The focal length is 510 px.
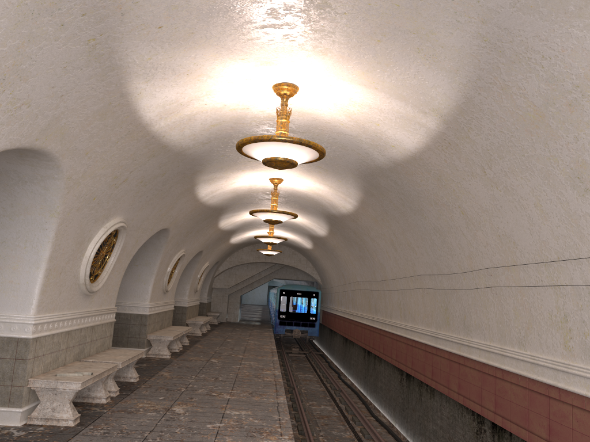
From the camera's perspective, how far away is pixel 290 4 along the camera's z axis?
4136 mm

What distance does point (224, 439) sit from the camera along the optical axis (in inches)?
229

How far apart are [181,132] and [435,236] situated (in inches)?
158

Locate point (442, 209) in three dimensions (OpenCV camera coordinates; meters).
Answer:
(2.00, -0.15, 6.92)

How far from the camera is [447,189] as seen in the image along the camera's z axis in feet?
20.9

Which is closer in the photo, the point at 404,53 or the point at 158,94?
the point at 404,53

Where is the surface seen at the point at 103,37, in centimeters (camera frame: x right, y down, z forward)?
(-148, -142, 396)

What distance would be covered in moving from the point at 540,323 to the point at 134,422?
482 centimetres

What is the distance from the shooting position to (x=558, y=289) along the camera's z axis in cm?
494

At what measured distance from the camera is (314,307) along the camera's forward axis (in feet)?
81.3

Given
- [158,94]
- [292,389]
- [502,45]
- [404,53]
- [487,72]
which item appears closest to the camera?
[502,45]

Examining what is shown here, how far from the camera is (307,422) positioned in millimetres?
10031

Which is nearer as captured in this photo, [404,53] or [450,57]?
[450,57]

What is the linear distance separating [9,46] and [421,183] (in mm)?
5089

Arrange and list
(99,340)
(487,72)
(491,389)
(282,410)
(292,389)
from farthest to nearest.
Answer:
(292,389), (99,340), (282,410), (491,389), (487,72)

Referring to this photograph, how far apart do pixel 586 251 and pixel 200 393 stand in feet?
19.9

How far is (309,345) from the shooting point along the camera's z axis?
27.7 meters

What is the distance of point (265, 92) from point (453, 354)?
15.8ft

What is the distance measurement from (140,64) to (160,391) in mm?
5530

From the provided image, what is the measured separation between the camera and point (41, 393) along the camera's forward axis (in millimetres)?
5955

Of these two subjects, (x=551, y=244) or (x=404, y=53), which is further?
(x=551, y=244)

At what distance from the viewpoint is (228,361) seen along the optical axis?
1199 cm

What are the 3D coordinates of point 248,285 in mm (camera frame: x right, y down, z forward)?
(-2444, 3416, 26924)
